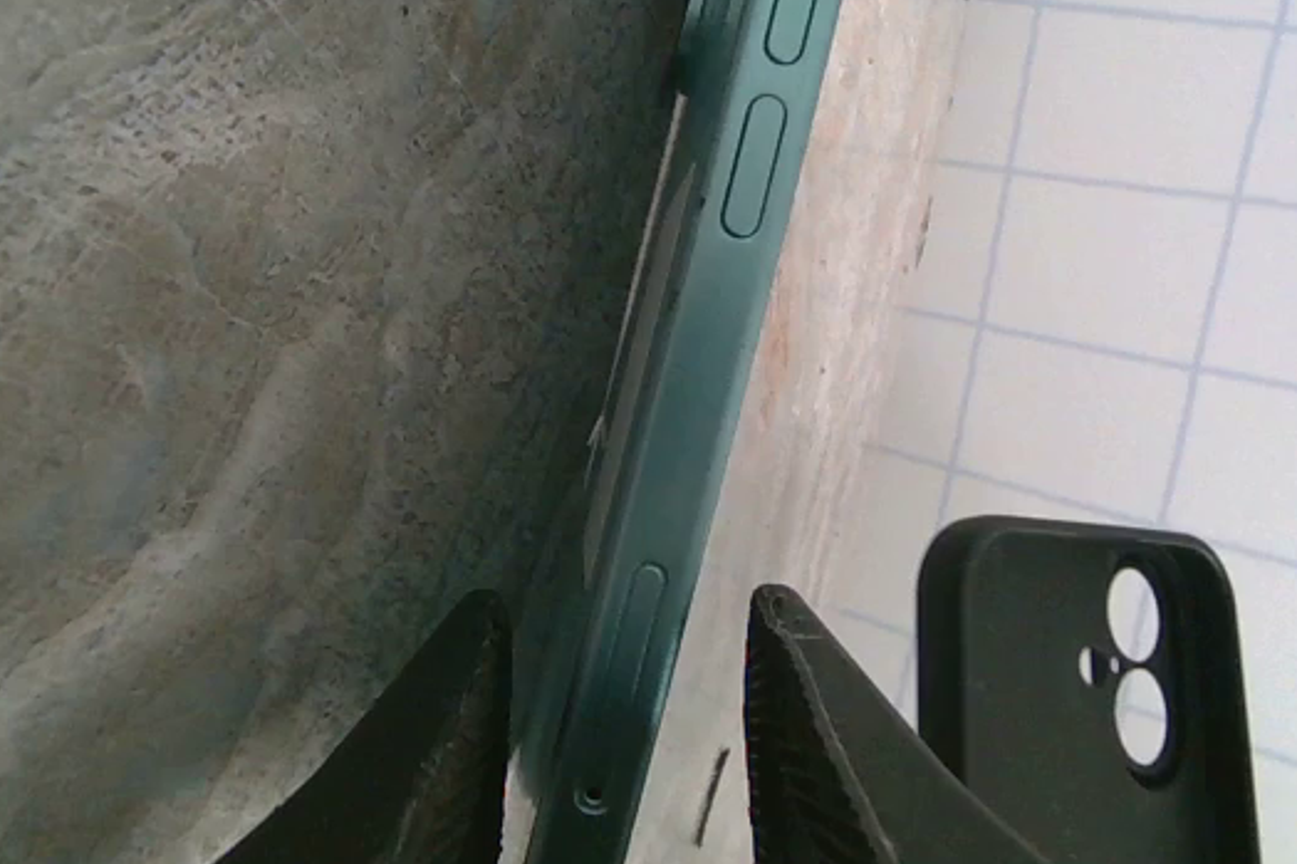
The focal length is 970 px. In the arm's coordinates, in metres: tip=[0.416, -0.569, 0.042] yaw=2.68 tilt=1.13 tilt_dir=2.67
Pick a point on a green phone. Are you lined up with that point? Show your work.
Green phone: pixel (758, 132)
Going straight down, the gripper lands at: (403, 559)
Gap right in the picture ≈ 0.011 m
Gap up in the picture ≈ 0.049 m
Picture right, in the arm's axes = (cos(yaw), sin(yaw)) = (cos(2.68), sin(2.68)) = (-0.895, 0.445)
Picture up, in the arm's axes = (-sin(yaw), cos(yaw)) = (-0.445, -0.895)
Move = gap right * picture right + gap up * picture up = 0.011 * (-0.895, 0.445) + 0.049 * (-0.445, -0.895) = (-0.032, -0.039) m
New position = tip + move = (0.416, -0.569) + (-0.032, -0.039) = (0.384, -0.608) m
Distance to move = sqrt((-0.032)^2 + (-0.039)^2) = 0.050 m
Lined up (within 0.02 m)? 0.050 >= 0.02, so no
